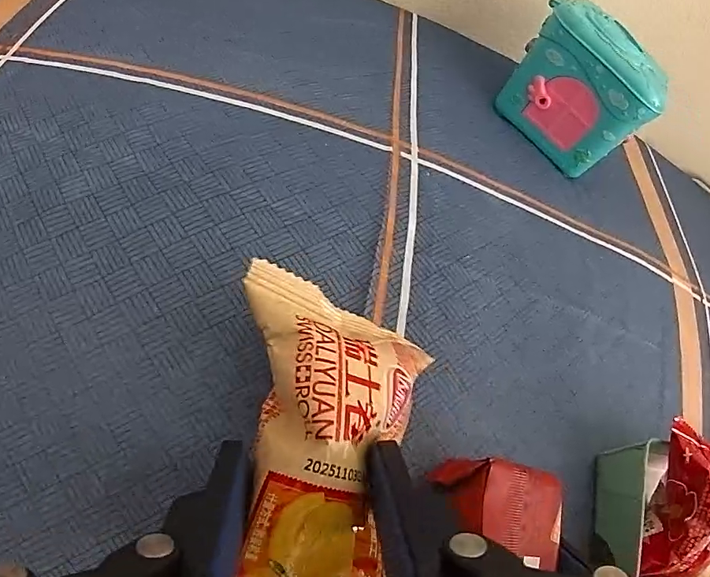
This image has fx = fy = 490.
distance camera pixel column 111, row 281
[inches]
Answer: I'd estimate 5.7 in.
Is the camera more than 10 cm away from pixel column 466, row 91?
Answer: Yes.
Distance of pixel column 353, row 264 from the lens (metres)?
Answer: Depth: 0.182 m.
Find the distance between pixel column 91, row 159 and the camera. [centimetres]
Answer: About 16.1 cm from the camera.
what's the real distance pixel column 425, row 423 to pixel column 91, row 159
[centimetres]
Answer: ~15.8 cm
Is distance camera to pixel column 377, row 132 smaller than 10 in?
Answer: Yes.
